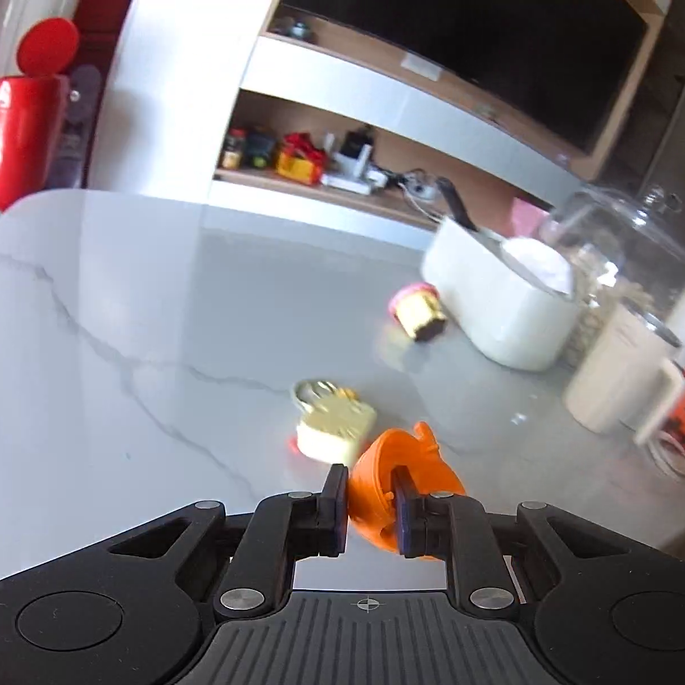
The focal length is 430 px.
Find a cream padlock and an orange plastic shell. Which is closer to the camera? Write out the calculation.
Cream padlock: pixel (334, 422), depth: about 24.3 cm
Orange plastic shell: pixel (372, 486), depth: about 12.5 cm
Compare the depths: 12.5 < 24.3
Closer: orange plastic shell
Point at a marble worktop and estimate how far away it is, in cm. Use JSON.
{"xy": [110, 339], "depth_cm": 26.1}
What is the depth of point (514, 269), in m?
0.406
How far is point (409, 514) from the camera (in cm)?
10.1
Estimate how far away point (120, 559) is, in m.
0.064
